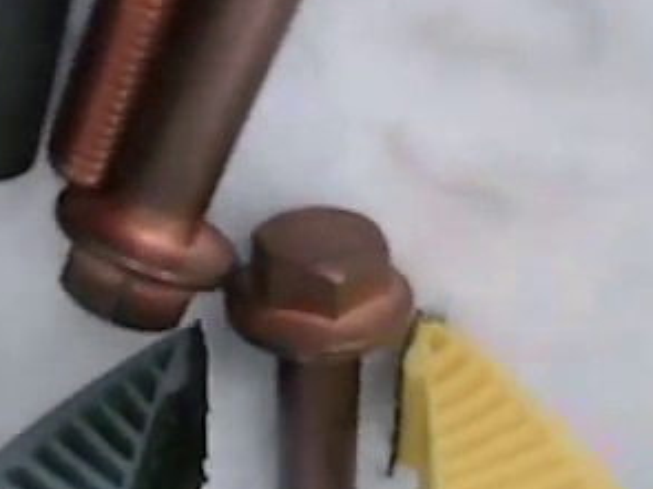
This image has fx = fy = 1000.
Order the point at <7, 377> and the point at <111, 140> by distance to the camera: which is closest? The point at <111, 140>
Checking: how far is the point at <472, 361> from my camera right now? 115 millimetres
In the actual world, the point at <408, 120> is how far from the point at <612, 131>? 24 millimetres
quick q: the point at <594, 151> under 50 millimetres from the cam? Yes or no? No
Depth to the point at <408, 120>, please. 118 millimetres
